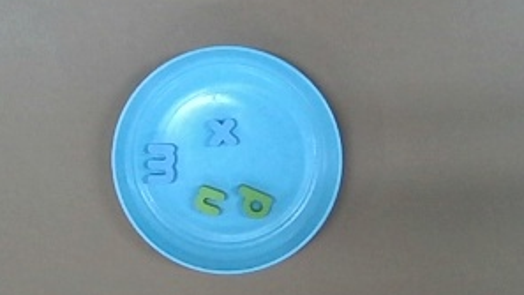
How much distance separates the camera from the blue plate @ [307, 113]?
24 inches
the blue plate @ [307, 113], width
8 inches
